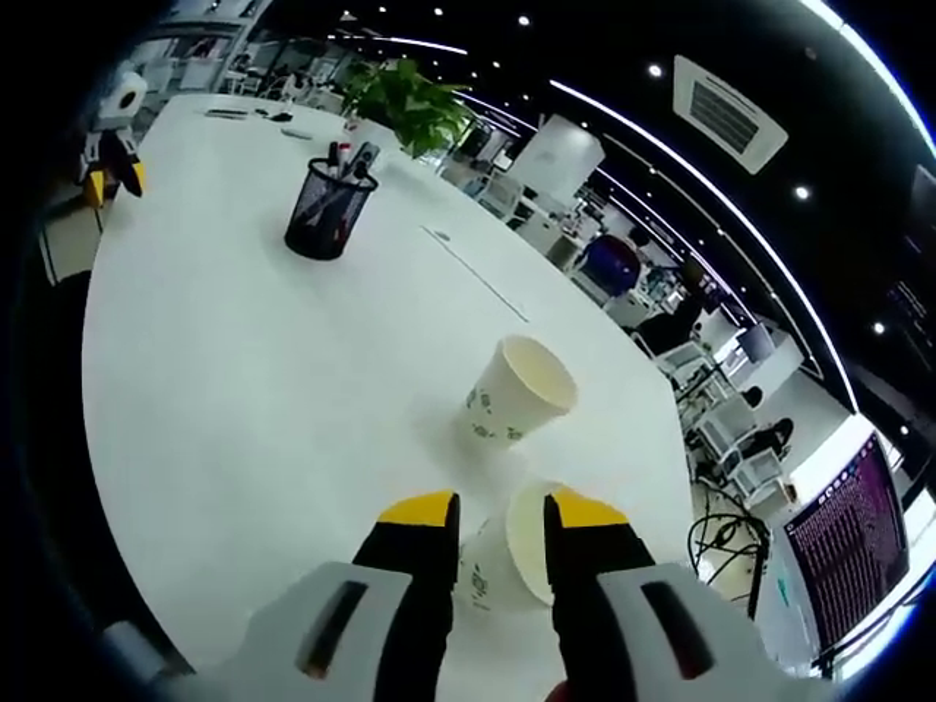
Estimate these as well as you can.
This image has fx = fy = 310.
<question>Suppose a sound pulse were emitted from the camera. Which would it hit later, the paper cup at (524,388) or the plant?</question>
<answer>the plant</answer>
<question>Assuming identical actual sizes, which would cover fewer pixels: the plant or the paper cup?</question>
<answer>the plant</answer>
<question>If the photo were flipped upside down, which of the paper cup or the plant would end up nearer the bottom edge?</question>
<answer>the plant</answer>
